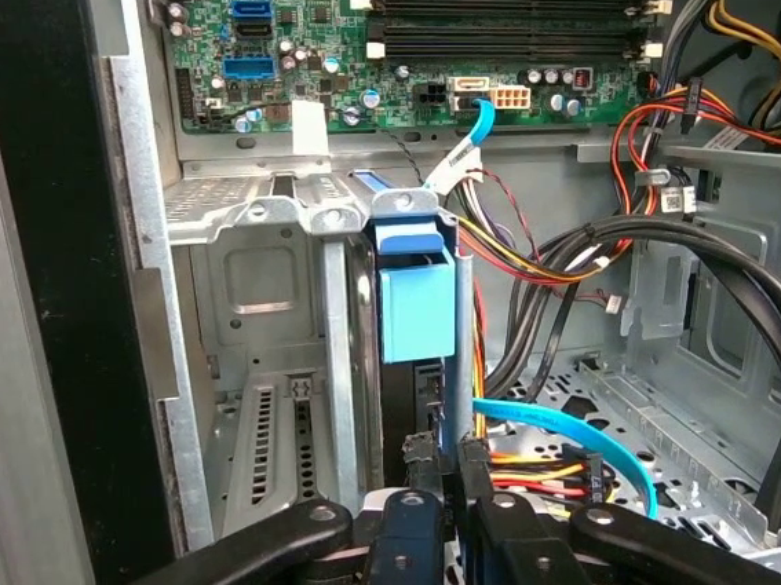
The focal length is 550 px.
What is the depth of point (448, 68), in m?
0.275
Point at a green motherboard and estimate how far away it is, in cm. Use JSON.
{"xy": [394, 24], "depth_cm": 26.1}
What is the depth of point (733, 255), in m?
0.229
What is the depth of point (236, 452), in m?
0.241
